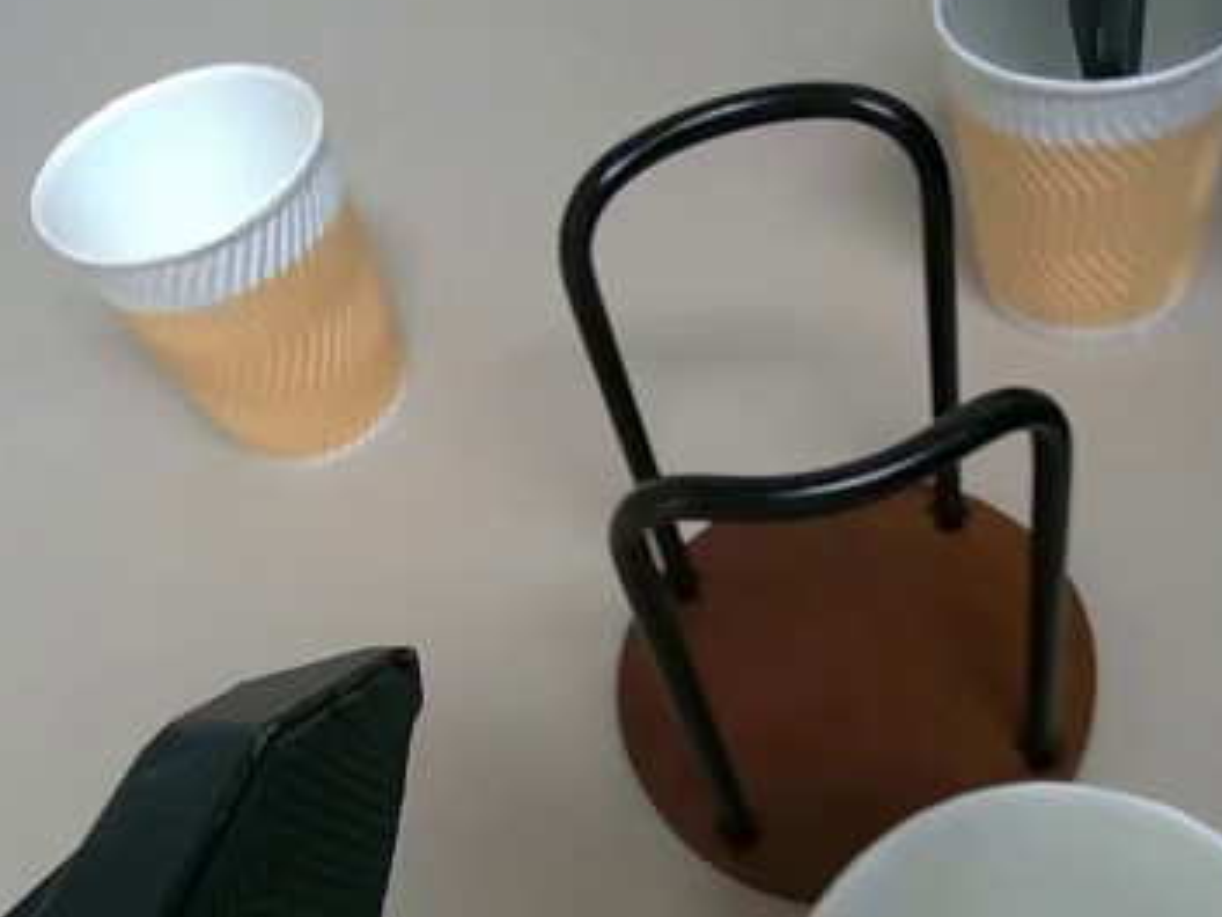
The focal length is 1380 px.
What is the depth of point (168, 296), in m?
0.312
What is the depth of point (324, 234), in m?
0.325
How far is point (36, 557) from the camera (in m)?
0.369
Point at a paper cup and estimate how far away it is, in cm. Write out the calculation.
Location: (192, 199)
Edge pixels: (118, 99), (395, 400)
Span in the image = √((395 − 118)² + (400 − 99)²) = 409 px
Physical span ≈ 10.0 cm
Distance = focal length × physical span / span in the image = 1380 × 10.0 / 409 = 33.7 cm
